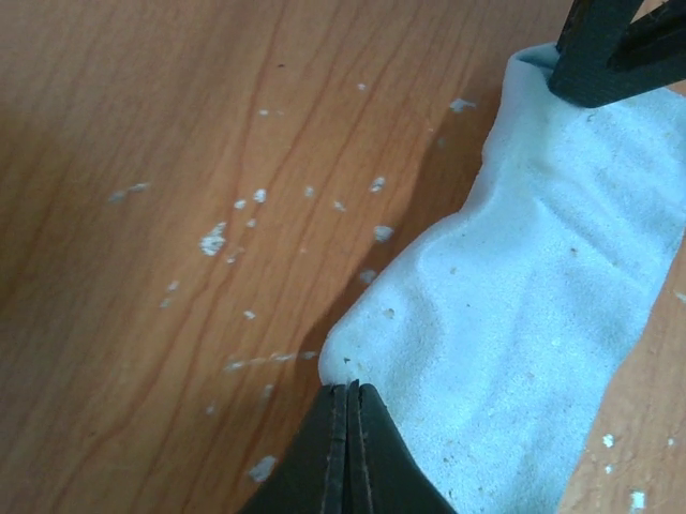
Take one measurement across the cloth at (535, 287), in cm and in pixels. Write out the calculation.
True size ≈ 6.1 cm
Endpoints: (425, 233), (638, 337)
Size in pixels = √((638 - 425)² + (337 - 233)²) = 237 px
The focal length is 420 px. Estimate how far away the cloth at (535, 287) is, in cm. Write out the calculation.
Distance from the camera = focal length × true size / size in pixels = 420 × 6.1 / 237 = 10.8 cm
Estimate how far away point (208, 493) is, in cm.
9.5
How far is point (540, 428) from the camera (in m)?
0.100
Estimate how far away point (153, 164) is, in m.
0.110
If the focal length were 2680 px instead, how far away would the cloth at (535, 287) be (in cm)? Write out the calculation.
Distance from the camera = focal length × true size / size in pixels = 2680 × 6.1 / 237 = 69.0 cm
